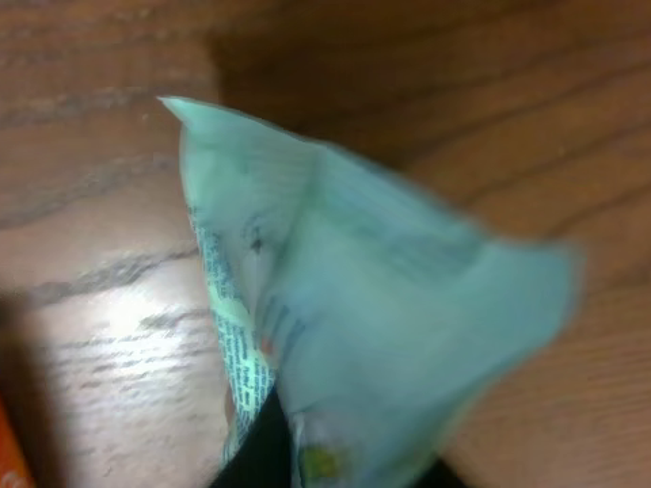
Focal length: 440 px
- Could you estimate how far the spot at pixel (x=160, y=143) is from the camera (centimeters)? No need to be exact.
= 11
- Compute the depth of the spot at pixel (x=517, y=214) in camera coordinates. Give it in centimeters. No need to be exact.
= 13
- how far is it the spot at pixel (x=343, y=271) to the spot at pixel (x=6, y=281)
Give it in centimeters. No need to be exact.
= 10
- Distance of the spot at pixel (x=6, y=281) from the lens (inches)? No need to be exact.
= 5
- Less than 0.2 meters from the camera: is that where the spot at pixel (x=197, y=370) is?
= yes
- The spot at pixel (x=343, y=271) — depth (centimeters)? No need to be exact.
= 13
